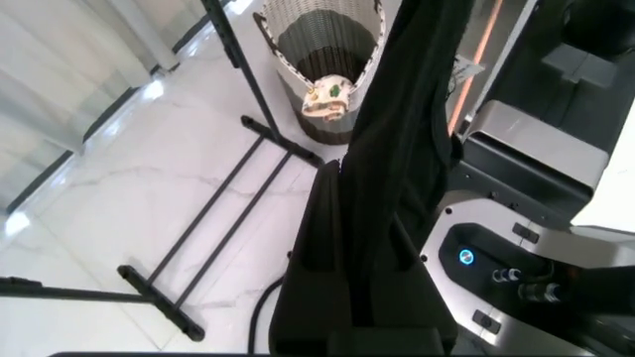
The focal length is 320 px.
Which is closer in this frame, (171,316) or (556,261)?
(556,261)

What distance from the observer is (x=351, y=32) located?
110.2cm

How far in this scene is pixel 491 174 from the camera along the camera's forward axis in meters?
0.39

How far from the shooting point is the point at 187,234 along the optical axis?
117.6 cm

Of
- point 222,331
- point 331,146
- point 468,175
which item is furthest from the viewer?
point 331,146

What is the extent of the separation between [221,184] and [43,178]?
0.80 metres

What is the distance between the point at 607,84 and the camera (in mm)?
379

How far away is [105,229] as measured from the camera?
123.5 centimetres

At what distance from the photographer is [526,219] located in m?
0.34

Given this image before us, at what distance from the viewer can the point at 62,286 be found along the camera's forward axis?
1168 millimetres

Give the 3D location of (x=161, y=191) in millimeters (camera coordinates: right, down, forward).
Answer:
(-614, 41, 1269)

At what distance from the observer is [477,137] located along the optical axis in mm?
369

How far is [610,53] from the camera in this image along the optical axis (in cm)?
38.8

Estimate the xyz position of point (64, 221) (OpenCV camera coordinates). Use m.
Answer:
(-1.009, 0.161, 1.273)

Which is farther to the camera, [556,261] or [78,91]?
[78,91]

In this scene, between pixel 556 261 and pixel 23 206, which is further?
pixel 23 206

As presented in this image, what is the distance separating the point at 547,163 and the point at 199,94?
4.586ft

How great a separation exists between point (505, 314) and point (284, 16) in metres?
1.06

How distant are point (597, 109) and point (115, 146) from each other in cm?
158.0

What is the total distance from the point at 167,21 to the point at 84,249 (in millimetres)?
1048

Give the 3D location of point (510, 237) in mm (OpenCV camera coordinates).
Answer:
(202, 58, 330)

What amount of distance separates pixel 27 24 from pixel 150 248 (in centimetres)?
88.1

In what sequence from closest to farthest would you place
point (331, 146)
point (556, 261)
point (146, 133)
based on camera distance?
point (556, 261)
point (331, 146)
point (146, 133)
